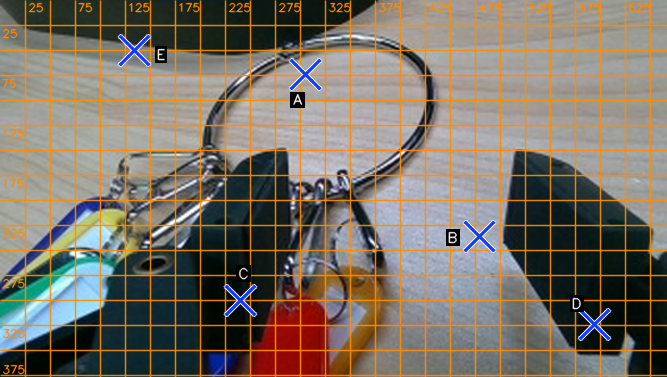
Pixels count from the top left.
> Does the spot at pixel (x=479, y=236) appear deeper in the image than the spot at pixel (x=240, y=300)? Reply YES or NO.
YES
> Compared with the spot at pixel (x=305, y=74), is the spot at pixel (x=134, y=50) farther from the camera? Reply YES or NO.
YES
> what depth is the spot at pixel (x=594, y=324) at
6.9 cm
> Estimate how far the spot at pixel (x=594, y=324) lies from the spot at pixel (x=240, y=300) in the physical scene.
5.6 cm
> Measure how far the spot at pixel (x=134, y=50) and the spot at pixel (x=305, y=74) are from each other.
10.7 cm
